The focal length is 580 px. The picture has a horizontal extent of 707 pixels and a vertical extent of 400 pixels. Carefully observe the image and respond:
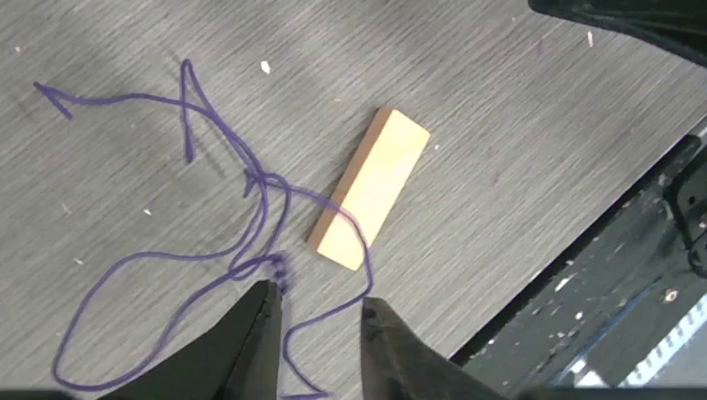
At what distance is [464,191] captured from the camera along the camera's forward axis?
1.023 feet

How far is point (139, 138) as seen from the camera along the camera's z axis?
237 mm

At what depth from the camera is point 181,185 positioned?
9.76 inches

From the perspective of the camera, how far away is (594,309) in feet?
1.217

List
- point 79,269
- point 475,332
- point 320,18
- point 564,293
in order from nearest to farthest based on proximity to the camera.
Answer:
point 79,269, point 320,18, point 475,332, point 564,293

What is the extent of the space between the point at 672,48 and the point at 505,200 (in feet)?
0.593

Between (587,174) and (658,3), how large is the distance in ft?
0.710

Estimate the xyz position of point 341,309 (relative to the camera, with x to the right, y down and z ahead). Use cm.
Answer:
(-0.6, 5.5, 28.5)

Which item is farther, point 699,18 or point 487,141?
point 487,141

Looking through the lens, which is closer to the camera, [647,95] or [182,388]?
[182,388]

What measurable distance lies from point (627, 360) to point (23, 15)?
39.7 cm

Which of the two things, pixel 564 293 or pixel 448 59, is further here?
pixel 564 293

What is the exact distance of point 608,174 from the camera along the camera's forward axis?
1.160 ft

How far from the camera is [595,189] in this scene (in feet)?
1.153

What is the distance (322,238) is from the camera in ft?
0.873

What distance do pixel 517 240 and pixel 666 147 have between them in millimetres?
122

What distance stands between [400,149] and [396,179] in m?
0.015

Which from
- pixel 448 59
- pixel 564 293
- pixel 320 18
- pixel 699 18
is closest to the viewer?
pixel 699 18

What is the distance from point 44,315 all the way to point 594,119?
0.303 m

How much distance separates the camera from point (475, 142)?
1.012 ft

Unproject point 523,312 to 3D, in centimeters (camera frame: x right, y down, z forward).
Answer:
(10.1, 6.7, 34.6)

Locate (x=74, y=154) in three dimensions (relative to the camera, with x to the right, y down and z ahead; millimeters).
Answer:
(-112, -18, 227)

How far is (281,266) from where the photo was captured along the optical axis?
27.5 centimetres
